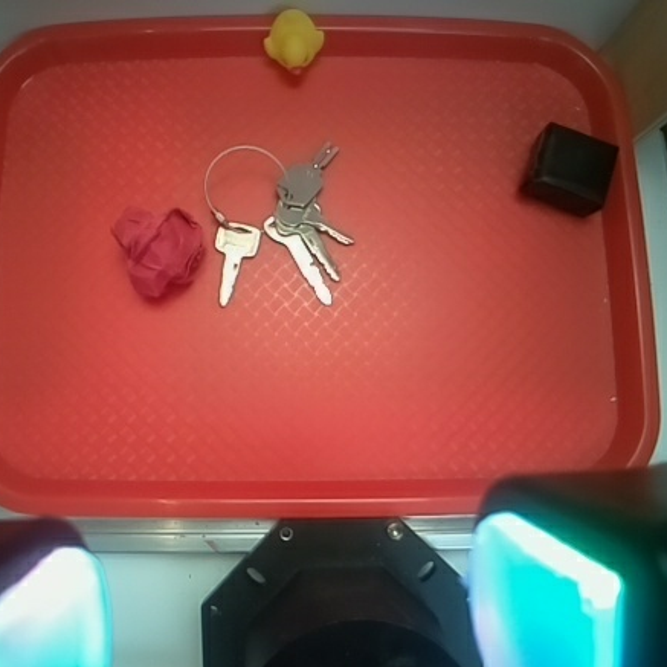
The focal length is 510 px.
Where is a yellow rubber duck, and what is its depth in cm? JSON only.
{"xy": [290, 40], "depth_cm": 29.4}
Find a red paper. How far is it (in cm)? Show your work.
Position in the image: (159, 249)
Edge pixels: (149, 210), (179, 290)
Size in the image = sqrt((179 - 149)**2 + (290 - 210)**2) = 85 px
True size ~ 4.9 cm
Distance from the camera = focal length * true size / size in the image = 510 * 4.9 / 85 = 29.4 cm
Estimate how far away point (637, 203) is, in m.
0.291
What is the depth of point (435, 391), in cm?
29.4
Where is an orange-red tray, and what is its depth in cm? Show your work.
Position in the image: (290, 411)
Edge pixels: (303, 77), (303, 516)
Size in the image = 516 - 77 = 439 px
True size ~ 26.7 cm
Distance from the camera = focal length * true size / size in the image = 510 * 26.7 / 439 = 31.0 cm
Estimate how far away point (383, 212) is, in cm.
30.3
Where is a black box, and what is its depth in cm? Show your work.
Position in the image: (568, 170)
Edge pixels: (530, 158), (610, 184)
Size in the image = sqrt((610 - 530)**2 + (184 - 158)**2) = 84 px
True size ~ 5.0 cm
Distance from the camera = focal length * true size / size in the image = 510 * 5.0 / 84 = 30.4 cm
